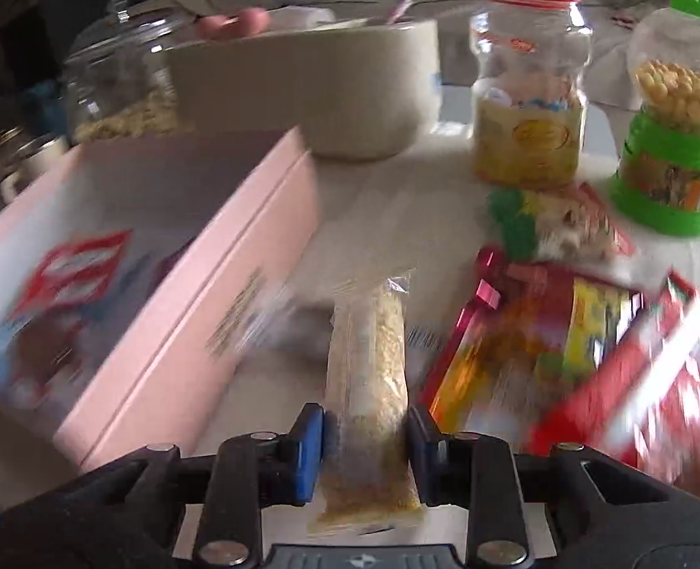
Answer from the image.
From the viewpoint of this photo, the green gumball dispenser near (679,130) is 224 mm away.
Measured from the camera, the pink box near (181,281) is 177 mm away.
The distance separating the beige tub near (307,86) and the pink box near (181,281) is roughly 203 mm.
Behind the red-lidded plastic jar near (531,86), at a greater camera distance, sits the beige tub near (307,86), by 60 mm.
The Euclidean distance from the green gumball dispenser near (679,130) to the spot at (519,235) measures 130 mm.
